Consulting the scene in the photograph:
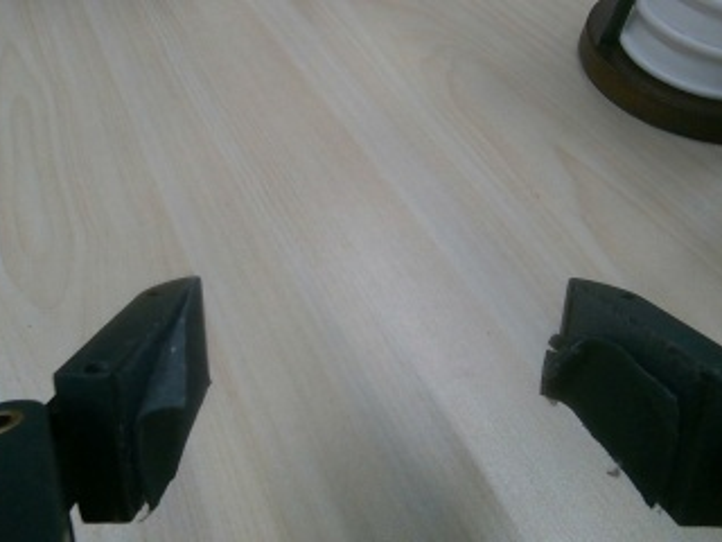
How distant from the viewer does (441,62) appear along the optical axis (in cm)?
23.1

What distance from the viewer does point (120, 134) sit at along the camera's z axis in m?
0.205

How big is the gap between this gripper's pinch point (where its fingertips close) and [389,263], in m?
0.058

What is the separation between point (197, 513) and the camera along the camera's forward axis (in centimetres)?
12.6

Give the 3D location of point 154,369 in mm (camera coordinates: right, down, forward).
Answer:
(-31, 15, 72)

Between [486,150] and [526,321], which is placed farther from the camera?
[486,150]

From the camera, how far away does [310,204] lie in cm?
18.4

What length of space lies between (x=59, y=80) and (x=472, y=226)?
0.204 meters

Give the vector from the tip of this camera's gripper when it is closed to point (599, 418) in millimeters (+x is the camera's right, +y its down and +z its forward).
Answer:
(38, 19, -27)

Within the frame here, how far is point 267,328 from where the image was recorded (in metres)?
0.156

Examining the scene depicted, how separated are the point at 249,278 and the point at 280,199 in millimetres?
36

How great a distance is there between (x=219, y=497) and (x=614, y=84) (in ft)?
0.712

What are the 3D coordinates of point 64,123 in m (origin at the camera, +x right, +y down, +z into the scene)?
(-0.131, -0.065, 0.209)

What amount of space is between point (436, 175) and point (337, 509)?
124 millimetres

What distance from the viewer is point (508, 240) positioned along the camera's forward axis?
17.5cm

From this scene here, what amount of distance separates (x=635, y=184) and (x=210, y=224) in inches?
6.29

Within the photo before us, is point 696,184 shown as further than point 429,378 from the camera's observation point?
Yes

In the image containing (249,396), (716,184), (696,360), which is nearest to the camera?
(696,360)

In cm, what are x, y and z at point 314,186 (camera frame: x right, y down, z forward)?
(-1.8, -3.3, 18.9)

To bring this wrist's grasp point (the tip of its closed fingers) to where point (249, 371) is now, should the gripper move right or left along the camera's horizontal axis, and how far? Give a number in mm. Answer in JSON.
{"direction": "left", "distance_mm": 37}

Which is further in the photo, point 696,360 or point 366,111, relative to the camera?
point 366,111

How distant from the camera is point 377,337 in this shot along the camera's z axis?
0.154 meters

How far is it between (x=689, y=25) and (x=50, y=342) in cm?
25.0

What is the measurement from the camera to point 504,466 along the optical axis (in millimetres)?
134

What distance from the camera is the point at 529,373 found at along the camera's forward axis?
0.148m

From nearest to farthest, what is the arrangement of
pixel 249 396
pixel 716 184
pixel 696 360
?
pixel 696 360
pixel 249 396
pixel 716 184

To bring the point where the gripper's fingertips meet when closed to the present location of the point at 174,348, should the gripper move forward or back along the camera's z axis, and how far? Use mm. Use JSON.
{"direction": "back", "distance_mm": 34}
